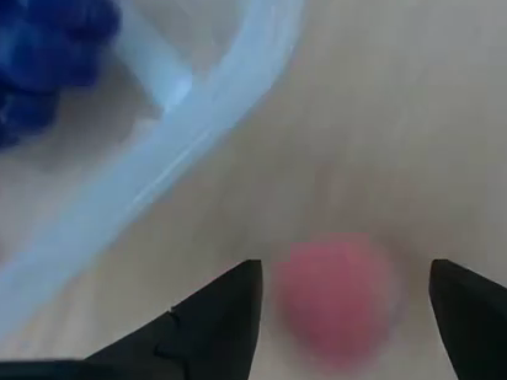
**In a left-right mirrored copy of this photo, which side shows the pink berry, left or right?**
left

**Tap the pink berry on its side farthest from the tupperware. Does it scoot left or right as the camera sees it?**
left

